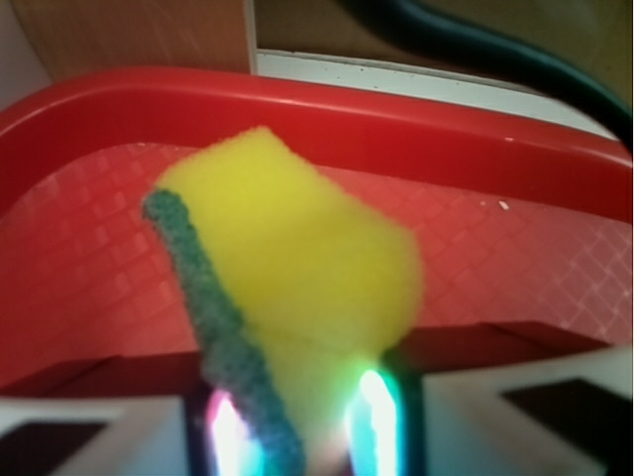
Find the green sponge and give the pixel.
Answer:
(297, 248)

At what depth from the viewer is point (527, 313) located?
7.9 centimetres

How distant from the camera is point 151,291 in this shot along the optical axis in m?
0.080

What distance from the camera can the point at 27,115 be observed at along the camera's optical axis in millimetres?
84

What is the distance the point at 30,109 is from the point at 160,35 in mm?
43

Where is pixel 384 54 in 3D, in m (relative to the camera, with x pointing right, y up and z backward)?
(0.033, 0.074, -0.125)

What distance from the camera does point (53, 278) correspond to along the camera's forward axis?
0.080 m

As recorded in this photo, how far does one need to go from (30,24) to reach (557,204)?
169mm

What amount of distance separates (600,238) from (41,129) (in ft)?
0.543

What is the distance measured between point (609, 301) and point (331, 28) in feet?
0.420

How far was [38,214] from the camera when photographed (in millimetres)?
88

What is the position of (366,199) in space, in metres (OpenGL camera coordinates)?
(0.018, 0.012, -0.091)

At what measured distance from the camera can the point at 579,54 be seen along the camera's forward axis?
11.1cm

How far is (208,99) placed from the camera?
0.088 m

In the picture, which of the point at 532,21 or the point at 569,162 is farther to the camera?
the point at 532,21

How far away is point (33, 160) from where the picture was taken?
3.49 inches
